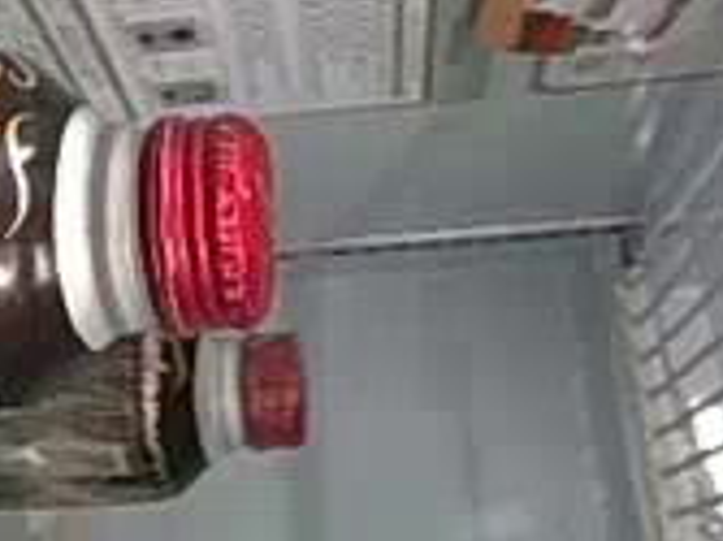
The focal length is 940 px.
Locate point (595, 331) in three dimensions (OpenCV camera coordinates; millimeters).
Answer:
(109, 28, 464)

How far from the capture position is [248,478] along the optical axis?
450mm

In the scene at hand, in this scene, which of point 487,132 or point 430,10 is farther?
point 487,132

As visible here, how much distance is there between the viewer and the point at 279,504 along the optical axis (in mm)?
446

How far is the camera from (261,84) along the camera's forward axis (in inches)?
12.18

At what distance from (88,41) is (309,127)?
3.60 inches

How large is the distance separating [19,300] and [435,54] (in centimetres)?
19.9

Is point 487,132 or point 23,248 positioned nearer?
point 23,248

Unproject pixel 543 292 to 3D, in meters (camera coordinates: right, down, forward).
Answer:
(0.086, 0.010, 0.468)

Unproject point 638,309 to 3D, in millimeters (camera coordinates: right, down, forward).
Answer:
(124, 17, 444)

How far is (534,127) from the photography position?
0.353 m

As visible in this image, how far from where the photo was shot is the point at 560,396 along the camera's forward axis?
1.498 ft

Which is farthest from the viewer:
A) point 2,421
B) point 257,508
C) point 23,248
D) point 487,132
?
point 257,508

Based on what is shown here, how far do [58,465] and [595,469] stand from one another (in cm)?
26.0

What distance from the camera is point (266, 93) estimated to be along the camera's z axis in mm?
314

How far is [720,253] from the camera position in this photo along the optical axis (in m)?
0.351

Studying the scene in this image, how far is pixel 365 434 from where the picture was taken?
0.454 meters

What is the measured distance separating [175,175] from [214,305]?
2.0 centimetres

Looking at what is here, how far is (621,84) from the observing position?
0.323 metres

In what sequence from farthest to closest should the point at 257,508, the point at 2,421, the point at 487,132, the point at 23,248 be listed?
the point at 257,508 > the point at 487,132 > the point at 2,421 > the point at 23,248

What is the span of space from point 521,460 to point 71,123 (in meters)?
0.350

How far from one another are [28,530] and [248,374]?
0.199 meters

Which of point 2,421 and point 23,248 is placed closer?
point 23,248
